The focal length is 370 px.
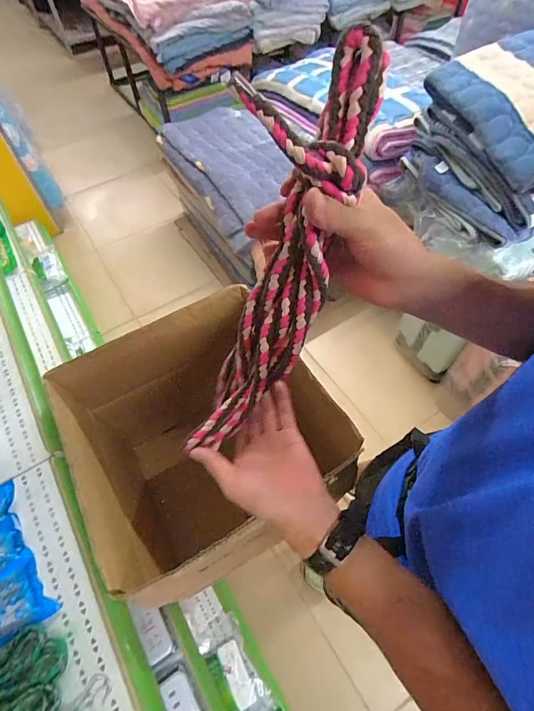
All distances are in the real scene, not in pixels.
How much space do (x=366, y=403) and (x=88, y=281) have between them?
1.550 m

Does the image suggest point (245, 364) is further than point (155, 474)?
No

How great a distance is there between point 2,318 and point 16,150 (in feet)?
4.905

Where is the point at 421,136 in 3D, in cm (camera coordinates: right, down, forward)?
(52.5, -74.4, 126.5)

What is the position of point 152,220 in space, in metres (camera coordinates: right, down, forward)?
(-0.729, -0.857, 2.359)

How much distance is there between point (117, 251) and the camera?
2.045 metres

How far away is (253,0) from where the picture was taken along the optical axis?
209.0 centimetres

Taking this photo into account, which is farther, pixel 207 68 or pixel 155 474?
pixel 207 68

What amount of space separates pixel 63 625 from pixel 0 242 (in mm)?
1298

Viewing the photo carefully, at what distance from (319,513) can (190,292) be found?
5.828ft

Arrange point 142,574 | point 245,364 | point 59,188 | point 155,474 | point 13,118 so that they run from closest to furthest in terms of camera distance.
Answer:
point 245,364 < point 142,574 < point 155,474 < point 13,118 < point 59,188

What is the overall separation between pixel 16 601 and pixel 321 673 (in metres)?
0.980

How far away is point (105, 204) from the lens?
2235 millimetres

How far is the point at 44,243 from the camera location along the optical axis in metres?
1.862

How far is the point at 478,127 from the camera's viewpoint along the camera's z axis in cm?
107.8

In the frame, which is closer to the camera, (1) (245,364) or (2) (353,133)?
(2) (353,133)

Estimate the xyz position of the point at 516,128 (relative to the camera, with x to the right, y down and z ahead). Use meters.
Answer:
(0.670, -0.609, 0.998)

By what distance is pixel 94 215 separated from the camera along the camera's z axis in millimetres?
2200

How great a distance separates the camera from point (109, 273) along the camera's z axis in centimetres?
200.0

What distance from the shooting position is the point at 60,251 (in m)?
1.909

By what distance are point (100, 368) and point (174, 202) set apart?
188.3 centimetres

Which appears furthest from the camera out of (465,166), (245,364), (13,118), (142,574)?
(13,118)

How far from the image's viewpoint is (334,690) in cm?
107.5
